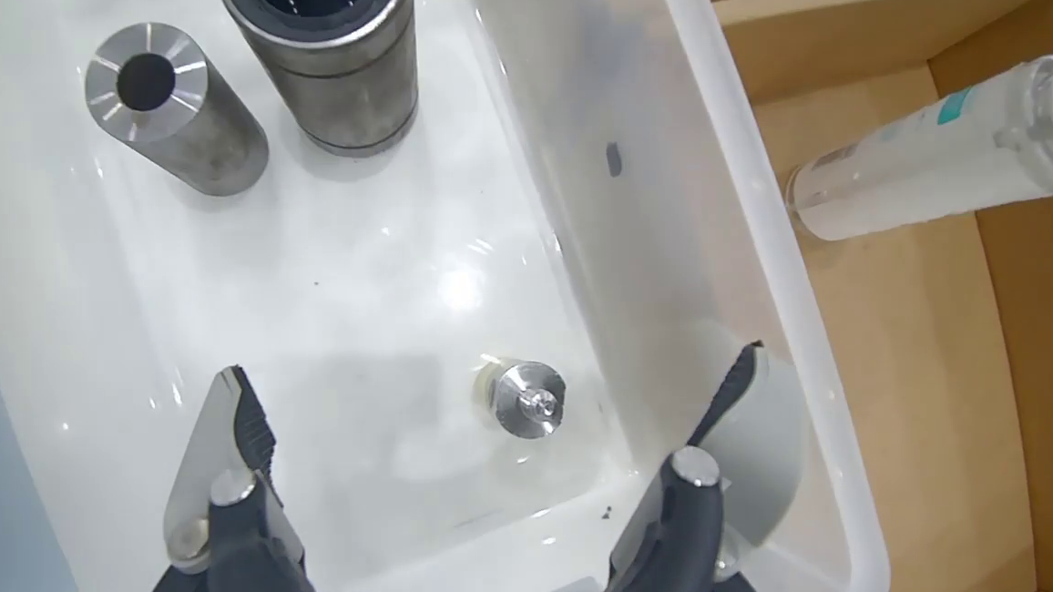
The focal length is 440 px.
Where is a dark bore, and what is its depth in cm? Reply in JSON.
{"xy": [147, 80], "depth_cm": 12.3}
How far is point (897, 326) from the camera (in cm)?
20.1
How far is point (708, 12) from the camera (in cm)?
8.8
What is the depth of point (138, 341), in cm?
16.8
